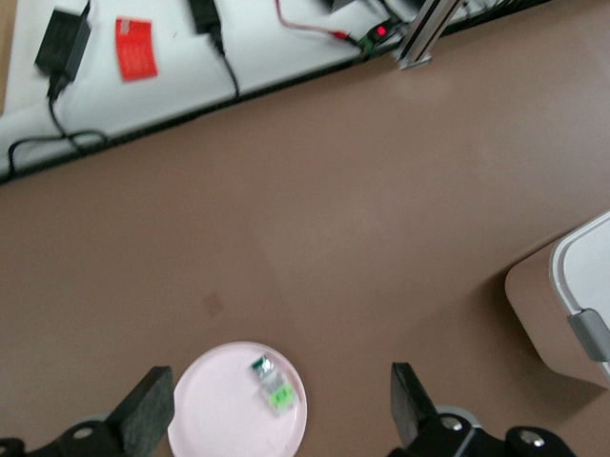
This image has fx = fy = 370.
distance from camera to the point at (476, 362) - 23 in
the point at (545, 338) distance from lens - 22 in
the point at (242, 240) observed depth - 22 in
camera depth of the point at (291, 437) - 20 in
the point at (263, 266) camera distance - 22 in
depth at the point at (146, 333) - 20 in
